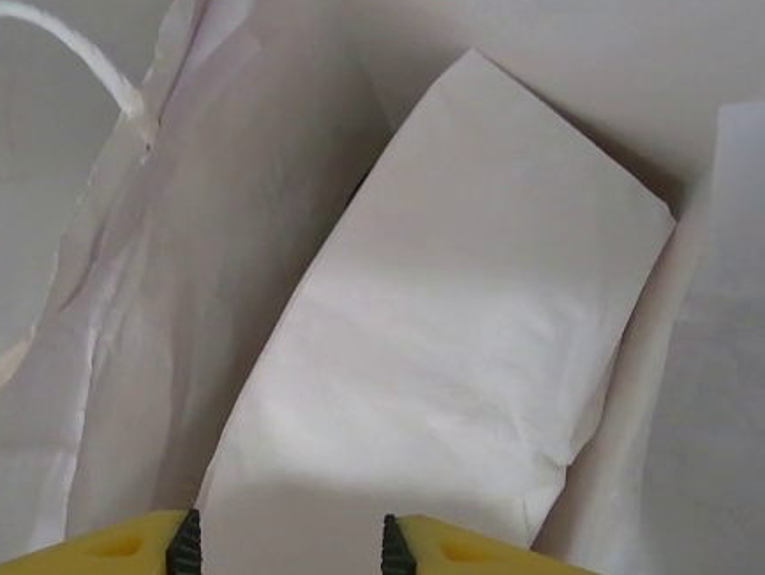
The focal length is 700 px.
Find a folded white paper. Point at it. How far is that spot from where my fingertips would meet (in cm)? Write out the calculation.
Where the fingertips would meet: at (292, 546), depth ≈ 9.4 cm
Folded white paper: at (462, 351), depth ≈ 21.4 cm
Ahead = object depth − fingertip depth = 21.4 − 9.4 = 12.0 cm
Right of the fingertips ≈ 5.4 cm
Down from the fingertips ≈ -1.7 cm
Distance = √(ahead² + right² + down²) = √(12.0² + 5.4² + (-1.7)²) = 13.3 cm
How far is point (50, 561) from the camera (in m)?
0.07
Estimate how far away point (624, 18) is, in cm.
15.0
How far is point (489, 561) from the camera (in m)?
0.08
